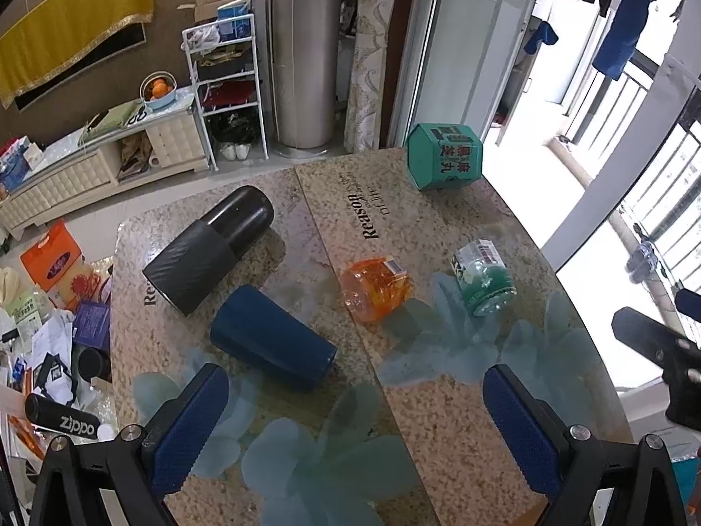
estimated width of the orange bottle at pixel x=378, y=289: 74 mm
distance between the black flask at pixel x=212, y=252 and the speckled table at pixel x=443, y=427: 320 mm
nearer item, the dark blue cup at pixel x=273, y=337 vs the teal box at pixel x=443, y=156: the dark blue cup
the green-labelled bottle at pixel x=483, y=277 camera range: 334 mm
